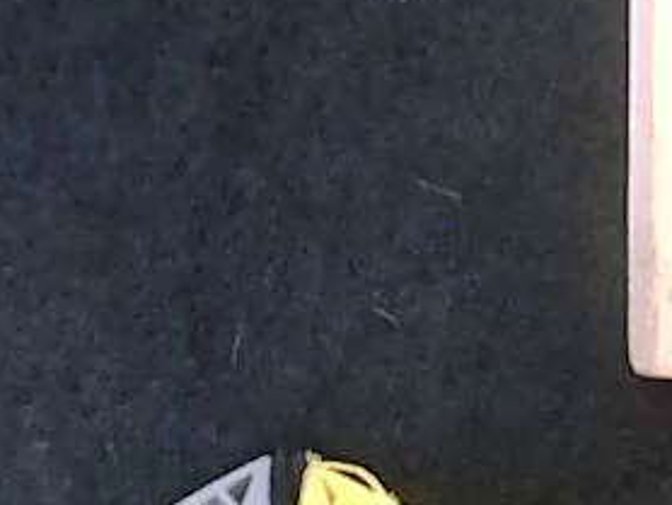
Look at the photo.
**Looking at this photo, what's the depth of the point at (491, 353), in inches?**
5.2 inches

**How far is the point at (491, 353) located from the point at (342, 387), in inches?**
0.7 inches

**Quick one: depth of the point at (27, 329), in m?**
0.133 metres

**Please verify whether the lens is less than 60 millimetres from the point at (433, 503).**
No

